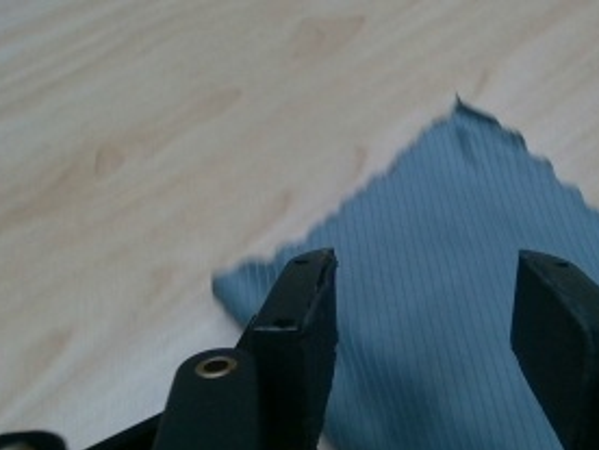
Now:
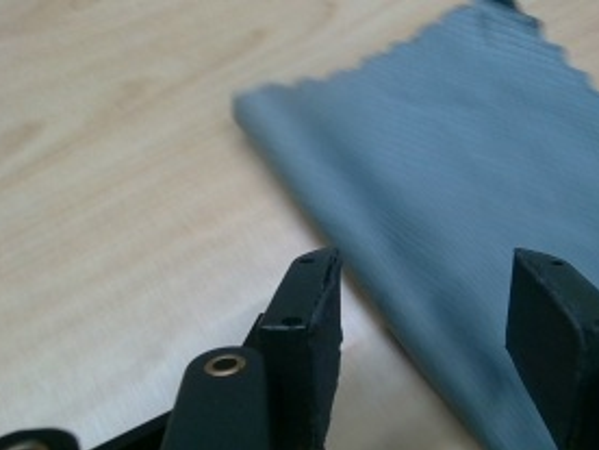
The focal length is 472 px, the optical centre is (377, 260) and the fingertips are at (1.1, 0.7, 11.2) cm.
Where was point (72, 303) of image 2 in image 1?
out of view
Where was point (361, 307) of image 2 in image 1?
out of view
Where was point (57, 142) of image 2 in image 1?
[86, 355]
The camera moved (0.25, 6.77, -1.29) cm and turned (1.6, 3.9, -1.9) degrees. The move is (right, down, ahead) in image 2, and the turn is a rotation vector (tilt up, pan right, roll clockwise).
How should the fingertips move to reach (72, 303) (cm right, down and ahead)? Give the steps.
Match in image 1: out of view, so can't triangulate
Estimated depth ≈ 12.3 cm
Right of the camera = (x - centre x) * depth / focal length = (72 - 377) * 12.3 / 472 = -7.9 cm
Down from the camera = (y - centre y) * depth / focal length = (303 - 260) * 12.3 / 472 = 1.1 cm
From the fingertips = (right, down, depth) - fingertips = (-7.9, 1.1, 12.3) - (1.1, 0.7, 11.2) = (-9.0, 0.4, 1.1) cm
Would closing now pinch that exact spot? no
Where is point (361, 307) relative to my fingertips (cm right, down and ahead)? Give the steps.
Match in image 1: out of view, so can't triangulate
Estimated depth ≈ 12.6 cm
Right of the camera = (x - centre x) * depth / focal length = (361 - 377) * 12.6 / 472 = -0.4 cm
Down from the camera = (y - centre y) * depth / focal length = (307 - 260) * 12.6 / 472 = 1.3 cm
From the fingertips = (right, down, depth) - fingertips = (-0.4, 1.3, 12.6) - (1.1, 0.7, 11.2) = (-1.5, 0.6, 1.4) cm
Would closing now pinch that exact spot? maybe
